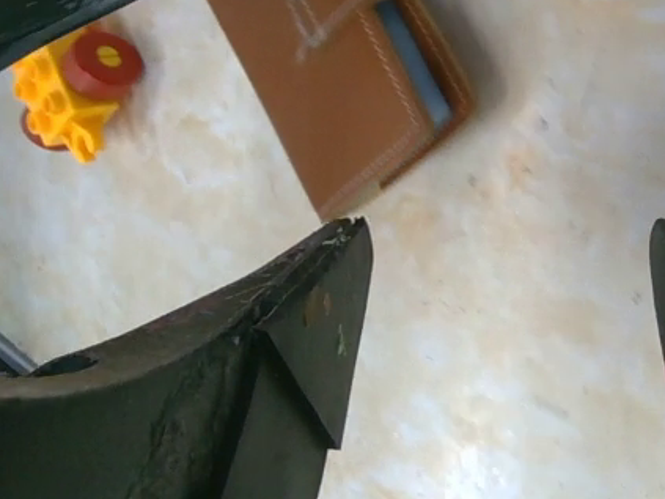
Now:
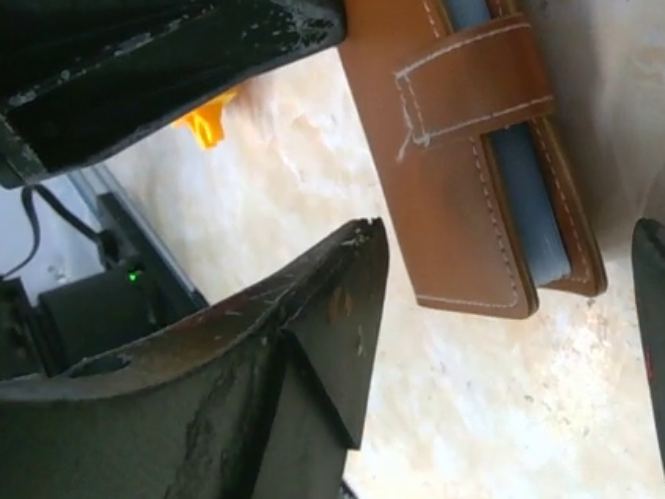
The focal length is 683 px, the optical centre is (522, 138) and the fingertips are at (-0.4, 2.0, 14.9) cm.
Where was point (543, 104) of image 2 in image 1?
out of view
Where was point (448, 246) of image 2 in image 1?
[346, 140]
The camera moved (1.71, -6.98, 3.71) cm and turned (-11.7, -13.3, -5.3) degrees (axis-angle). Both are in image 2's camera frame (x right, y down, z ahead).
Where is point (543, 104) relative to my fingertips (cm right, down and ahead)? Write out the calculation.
Match in image 1: out of view, so can't triangulate
Depth ≈ 14.6 cm
Right of the camera = (x - centre x) · depth / focal length = (543 - 522) · 14.6 / 683 = 0.4 cm
Down from the camera = (y - centre y) · depth / focal length = (104 - 138) · 14.6 / 683 = -0.7 cm
Offset = (right, down, depth) - fingertips = (0.4, -0.7, 14.6) - (-0.4, 2.0, 14.9) = (0.8, -2.7, -0.3) cm
Would the fingertips close on that exact spot? no
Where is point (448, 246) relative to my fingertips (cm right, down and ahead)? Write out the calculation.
Match in image 1: (346, 140)
Lens distortion: small
With the camera's turn undone = (346, 140) rotated by (11.7, 13.3, 5.3) degrees = (514, -9)
Parallax in y = -9 - 246 = -255 px
Pixels from centre = -9 - 138 = -147 px
Depth = (focal length · move down - pixels from centre · move ahead) / parallax = (683 · (-6.98) - (-147) · 3.71) / (-255) = (-4767.34 - (-545.37)) / (-255) = -4221.97 / (-255) = 16.6 cm
Right of the camera = (x - centre x) · depth / focal length = (448 - 522) · 16.6 / 683 = -1.8 cm
Down from the camera = (y - centre y) · depth / focal length = (246 - 138) · 16.6 / 683 = 2.6 cm
Offset = (right, down, depth) - fingertips = (-1.8, 2.6, 16.6) - (-0.4, 2.0, 14.9) = (-1.4, 0.6, 1.7) cm
Would the fingertips close on that exact spot? maybe
